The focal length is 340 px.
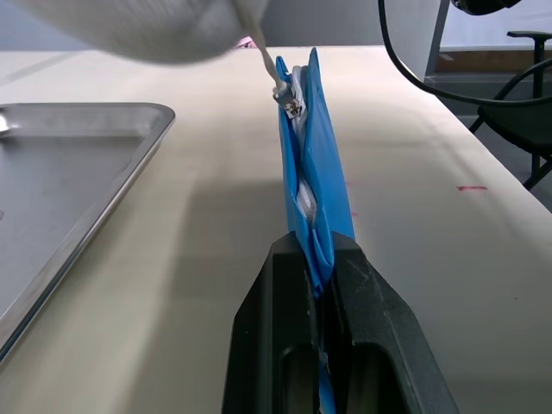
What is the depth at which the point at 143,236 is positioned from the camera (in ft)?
0.657

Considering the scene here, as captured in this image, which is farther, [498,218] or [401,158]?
[401,158]

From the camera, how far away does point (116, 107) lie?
320mm

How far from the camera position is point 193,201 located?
8.94 inches

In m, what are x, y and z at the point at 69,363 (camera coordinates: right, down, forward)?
(-0.084, 0.064, 0.137)

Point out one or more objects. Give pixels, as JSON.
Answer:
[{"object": "thin cord", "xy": [265, 59]}]

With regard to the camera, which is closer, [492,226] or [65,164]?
[492,226]

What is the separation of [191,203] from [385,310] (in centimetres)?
17.9

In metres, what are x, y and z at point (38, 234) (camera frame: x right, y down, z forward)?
(-0.145, 0.017, 0.205)

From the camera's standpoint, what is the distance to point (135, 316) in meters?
0.155

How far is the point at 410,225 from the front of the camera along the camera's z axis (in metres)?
0.198

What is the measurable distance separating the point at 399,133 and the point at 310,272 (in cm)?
26.8

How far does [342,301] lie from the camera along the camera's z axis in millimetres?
64

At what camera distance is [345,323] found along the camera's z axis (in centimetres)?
6.1

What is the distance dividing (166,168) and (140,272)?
11.1cm

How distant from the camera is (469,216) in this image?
20.3 cm
